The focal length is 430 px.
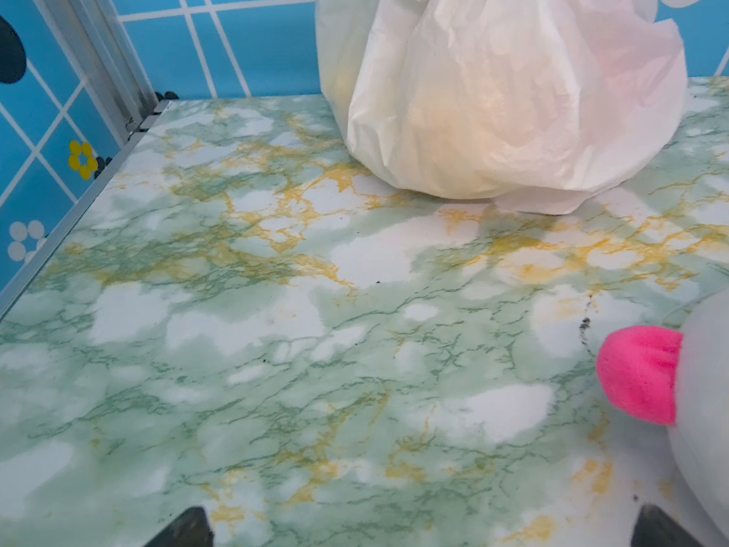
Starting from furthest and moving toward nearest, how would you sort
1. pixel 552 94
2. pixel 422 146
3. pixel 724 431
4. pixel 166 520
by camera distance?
pixel 422 146
pixel 552 94
pixel 166 520
pixel 724 431

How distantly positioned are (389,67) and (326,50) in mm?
71

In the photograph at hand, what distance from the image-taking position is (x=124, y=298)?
0.268 m

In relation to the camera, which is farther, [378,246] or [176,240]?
[176,240]

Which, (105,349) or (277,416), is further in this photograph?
(105,349)

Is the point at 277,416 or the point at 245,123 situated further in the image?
the point at 245,123

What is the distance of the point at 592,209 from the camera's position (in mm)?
263

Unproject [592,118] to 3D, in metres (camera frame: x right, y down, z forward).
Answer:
(0.123, -0.078, 0.219)

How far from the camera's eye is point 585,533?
151 millimetres

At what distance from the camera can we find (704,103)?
324 mm

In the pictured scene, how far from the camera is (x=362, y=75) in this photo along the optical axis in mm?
274

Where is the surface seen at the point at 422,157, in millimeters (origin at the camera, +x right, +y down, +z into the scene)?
(34, -60, 238)

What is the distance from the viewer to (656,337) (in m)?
0.147

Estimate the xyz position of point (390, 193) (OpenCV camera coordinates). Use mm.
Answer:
(21, -52, 301)

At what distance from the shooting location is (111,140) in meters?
0.463

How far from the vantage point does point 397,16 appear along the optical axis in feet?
0.864

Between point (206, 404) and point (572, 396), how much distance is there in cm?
17.0

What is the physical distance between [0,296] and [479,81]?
362 millimetres

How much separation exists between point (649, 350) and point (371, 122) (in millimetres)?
193

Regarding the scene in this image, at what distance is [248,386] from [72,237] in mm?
180

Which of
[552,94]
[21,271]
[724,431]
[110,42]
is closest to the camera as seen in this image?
[724,431]

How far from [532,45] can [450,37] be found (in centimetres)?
4.0

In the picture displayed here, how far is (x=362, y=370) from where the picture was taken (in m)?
0.213
